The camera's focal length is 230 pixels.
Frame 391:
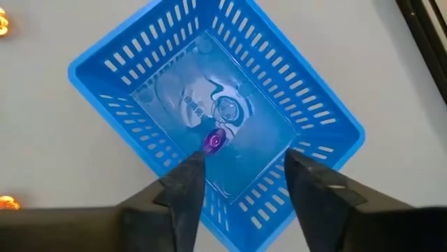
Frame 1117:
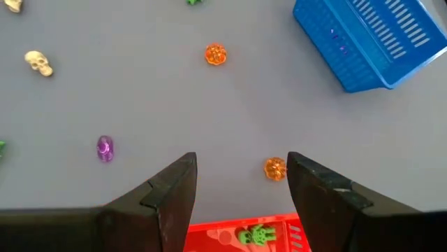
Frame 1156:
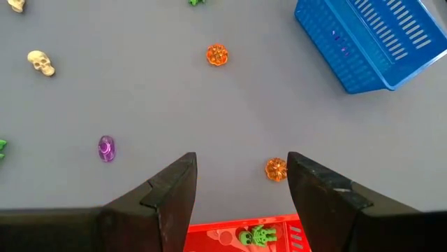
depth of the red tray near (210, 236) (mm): 208
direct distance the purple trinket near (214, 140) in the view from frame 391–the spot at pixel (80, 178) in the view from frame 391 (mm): 111
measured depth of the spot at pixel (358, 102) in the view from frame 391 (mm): 219
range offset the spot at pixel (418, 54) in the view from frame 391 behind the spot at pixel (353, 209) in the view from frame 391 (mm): 172
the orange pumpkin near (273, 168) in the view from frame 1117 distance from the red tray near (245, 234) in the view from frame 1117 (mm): 70
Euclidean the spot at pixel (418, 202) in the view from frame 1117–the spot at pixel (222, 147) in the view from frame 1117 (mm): 242
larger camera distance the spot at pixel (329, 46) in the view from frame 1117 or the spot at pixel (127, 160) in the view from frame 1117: spot at pixel (329, 46) in the view from frame 1117
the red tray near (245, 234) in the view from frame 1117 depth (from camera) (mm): 207
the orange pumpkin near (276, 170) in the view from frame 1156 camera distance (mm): 232
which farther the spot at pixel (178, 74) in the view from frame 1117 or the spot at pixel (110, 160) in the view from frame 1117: spot at pixel (178, 74) in the view from frame 1117
